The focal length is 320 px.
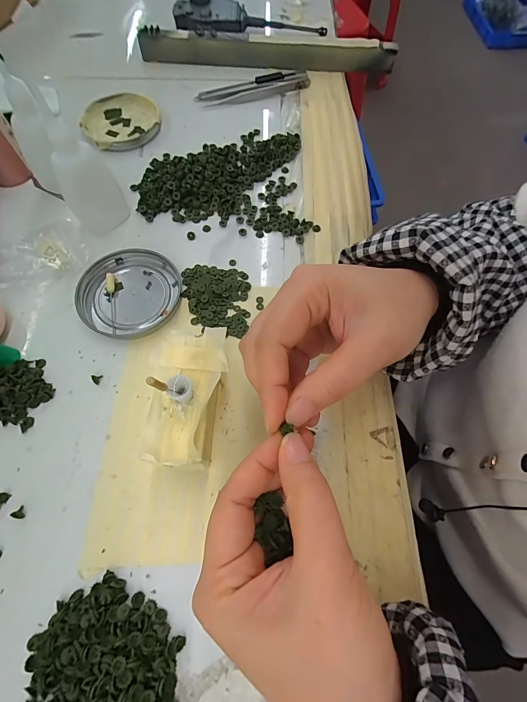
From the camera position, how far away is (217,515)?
0.145 metres

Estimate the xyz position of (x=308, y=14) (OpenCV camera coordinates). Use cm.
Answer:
(6.1, -45.8, 44.1)

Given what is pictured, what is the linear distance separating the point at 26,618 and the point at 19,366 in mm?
154

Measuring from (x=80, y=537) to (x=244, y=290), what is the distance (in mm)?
201

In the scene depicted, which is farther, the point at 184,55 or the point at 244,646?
the point at 184,55

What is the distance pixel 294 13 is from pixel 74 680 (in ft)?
2.308

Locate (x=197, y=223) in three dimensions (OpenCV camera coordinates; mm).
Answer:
(-60, -115, 294)

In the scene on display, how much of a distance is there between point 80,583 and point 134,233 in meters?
0.260

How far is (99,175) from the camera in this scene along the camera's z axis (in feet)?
0.837

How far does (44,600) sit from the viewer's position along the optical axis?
183 mm

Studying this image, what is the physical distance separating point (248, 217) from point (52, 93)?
0.931 ft

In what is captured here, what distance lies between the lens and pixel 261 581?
5.20 inches

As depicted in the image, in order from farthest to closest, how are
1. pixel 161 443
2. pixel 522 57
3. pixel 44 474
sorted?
pixel 522 57 > pixel 44 474 > pixel 161 443

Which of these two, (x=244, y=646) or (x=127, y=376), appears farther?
(x=127, y=376)

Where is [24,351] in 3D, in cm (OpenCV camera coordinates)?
(-17.9, 0.0, 24.3)

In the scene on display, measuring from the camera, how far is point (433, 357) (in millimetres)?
196

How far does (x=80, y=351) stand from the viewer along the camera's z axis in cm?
24.4

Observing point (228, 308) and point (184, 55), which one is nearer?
point (228, 308)

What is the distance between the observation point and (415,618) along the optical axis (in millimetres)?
150

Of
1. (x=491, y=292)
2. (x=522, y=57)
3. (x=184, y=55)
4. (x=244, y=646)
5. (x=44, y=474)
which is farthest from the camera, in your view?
(x=522, y=57)

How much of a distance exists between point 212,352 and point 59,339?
12.9cm

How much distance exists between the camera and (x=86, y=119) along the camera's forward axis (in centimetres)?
34.2

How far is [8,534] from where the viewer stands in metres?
0.196
